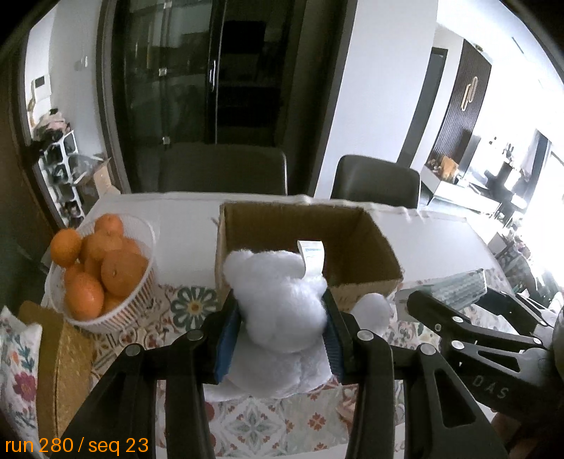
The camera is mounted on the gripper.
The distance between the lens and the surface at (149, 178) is 1.452 meters.
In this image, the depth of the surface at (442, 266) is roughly 0.488 meters.
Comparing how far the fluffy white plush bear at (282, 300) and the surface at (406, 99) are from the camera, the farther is the surface at (406, 99).
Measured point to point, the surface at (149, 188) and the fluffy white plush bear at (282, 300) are 1.832 meters apart.
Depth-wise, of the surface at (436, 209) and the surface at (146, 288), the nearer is the surface at (146, 288).
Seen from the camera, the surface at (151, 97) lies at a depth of 1.014 meters.
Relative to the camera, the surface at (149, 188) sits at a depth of 1.513 meters.
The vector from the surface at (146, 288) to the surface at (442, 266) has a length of 0.709 meters.
